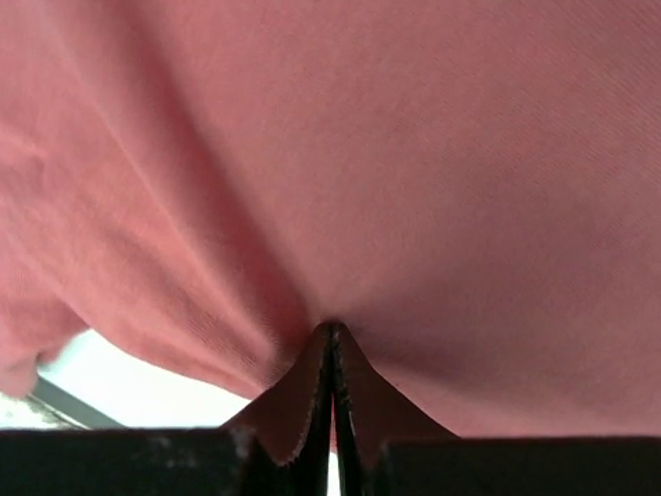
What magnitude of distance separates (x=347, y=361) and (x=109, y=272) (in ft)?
0.273

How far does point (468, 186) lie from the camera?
4.06 inches

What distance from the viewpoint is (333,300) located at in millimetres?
135

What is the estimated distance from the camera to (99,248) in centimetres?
15.8

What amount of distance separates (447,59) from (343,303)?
64 millimetres

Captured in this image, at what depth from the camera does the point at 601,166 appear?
0.092 m

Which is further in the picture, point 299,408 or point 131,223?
point 131,223

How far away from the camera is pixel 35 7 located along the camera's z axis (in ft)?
0.391

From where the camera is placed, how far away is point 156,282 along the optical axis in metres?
0.156

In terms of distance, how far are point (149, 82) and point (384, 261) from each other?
6.4 cm

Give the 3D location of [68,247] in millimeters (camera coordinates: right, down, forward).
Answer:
(-77, 0, 162)

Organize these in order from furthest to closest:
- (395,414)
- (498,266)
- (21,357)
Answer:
(21,357) > (498,266) > (395,414)

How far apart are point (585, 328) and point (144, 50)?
0.352 ft

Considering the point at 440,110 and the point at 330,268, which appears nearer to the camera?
the point at 440,110

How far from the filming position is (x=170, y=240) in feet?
0.481

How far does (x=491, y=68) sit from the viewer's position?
90mm

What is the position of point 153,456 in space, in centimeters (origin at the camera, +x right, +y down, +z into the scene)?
(-1.1, 1.3, 3.3)

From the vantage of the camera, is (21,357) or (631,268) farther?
(21,357)

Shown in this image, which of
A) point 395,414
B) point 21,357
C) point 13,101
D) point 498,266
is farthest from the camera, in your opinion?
point 21,357

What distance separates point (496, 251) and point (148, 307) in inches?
4.03

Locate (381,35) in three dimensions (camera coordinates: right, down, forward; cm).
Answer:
(0.9, -3.6, 9.4)

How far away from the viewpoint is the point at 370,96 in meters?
0.101
